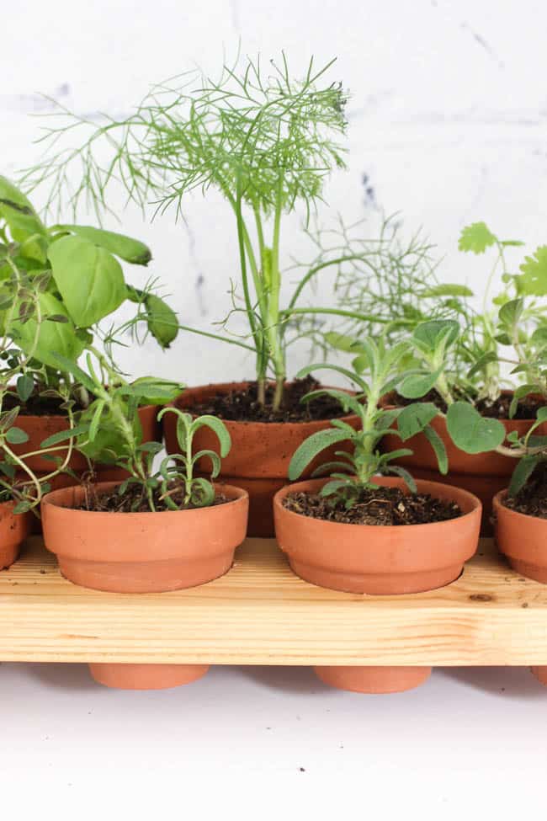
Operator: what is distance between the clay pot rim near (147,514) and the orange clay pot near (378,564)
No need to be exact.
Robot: around 4in
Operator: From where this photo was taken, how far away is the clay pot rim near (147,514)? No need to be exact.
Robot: around 26in
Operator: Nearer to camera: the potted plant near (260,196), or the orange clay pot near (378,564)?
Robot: the orange clay pot
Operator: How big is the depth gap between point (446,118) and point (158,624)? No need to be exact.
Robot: around 11in
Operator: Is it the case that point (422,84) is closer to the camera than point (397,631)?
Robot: no
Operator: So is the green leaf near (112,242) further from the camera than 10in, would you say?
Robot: yes
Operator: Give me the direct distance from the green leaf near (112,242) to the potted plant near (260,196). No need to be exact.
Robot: around 4in
